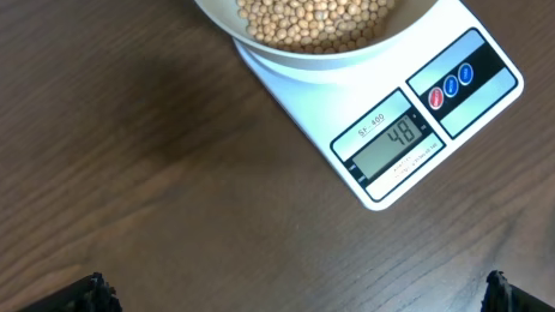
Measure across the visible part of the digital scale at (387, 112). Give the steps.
Physical size ≈ 15.5 cm
Edge pixels: (303, 130), (458, 0)
Apparent size = √((458 − 303)² + (130 − 0)²) = 202 px
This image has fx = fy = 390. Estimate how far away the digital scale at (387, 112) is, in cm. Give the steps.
Depth = focal length × physical size / apparent size = 390 × 15.5 / 202 = 29.9 cm
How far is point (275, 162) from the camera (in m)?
0.305
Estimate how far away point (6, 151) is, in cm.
31.1
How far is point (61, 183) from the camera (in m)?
0.306
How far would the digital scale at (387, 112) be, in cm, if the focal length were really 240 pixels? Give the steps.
Depth = focal length × physical size / apparent size = 240 × 15.5 / 202 = 18.4 cm
